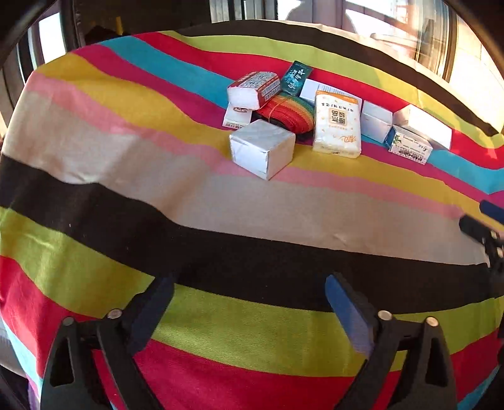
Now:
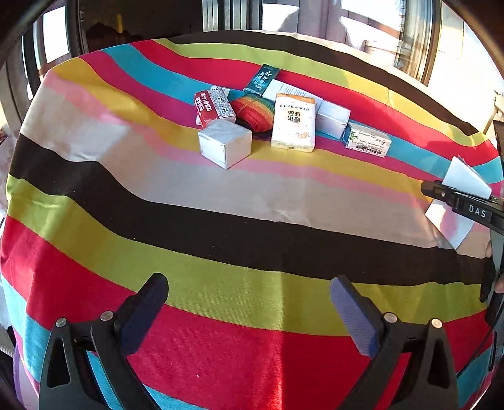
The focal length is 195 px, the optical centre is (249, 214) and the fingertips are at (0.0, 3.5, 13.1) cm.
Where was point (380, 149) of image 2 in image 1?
[422, 155]
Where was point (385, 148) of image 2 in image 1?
[426, 155]
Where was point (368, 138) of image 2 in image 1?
[411, 143]
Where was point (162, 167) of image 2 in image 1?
[185, 179]
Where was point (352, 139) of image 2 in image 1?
[395, 143]
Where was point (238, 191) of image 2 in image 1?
[286, 210]
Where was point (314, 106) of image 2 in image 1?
[358, 106]
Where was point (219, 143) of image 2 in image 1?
[260, 149]
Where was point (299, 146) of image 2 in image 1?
[344, 151]
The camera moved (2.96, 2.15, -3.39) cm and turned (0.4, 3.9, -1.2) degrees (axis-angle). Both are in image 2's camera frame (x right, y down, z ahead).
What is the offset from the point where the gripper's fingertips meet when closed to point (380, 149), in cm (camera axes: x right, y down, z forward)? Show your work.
In image 1: (422, 155)
Lens distortion: too large to triangulate
Depth ≈ 23.2 cm
Right of the camera ≈ 19.7 cm
Down from the camera ≈ -9.9 cm
Offset = (right, down, depth) - fingertips = (19.7, -9.9, 23.2) - (0.0, 3.5, 13.1) = (19.7, -13.4, 10.1) cm
If I closed now, would that point be between the fingertips? no
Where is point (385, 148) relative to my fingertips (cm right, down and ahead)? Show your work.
In image 1: (426, 155)
Lens distortion: too large to triangulate
Depth ≈ 22.9 cm
Right of the camera ≈ 20.4 cm
Down from the camera ≈ -10.0 cm
Offset = (right, down, depth) - fingertips = (20.4, -10.0, 22.9) - (0.0, 3.5, 13.1) = (20.4, -13.5, 9.8) cm
If I closed now, would that point be between the fingertips? no
